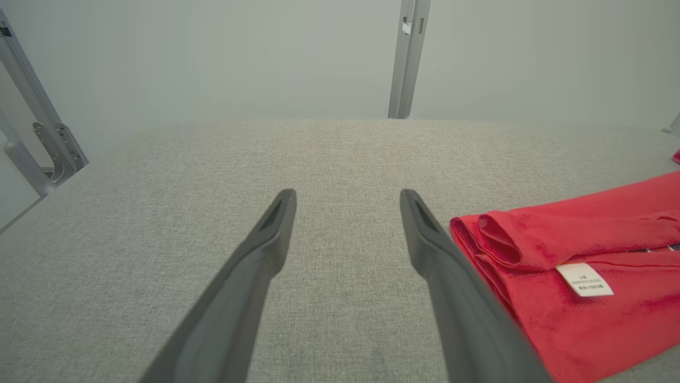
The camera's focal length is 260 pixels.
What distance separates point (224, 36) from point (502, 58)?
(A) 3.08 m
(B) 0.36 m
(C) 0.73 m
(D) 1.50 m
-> C
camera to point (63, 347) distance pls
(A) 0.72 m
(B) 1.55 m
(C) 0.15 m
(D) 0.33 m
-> C
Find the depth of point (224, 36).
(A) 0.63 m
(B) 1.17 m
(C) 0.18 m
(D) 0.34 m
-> A
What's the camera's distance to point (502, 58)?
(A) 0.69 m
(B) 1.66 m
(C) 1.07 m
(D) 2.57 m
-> A
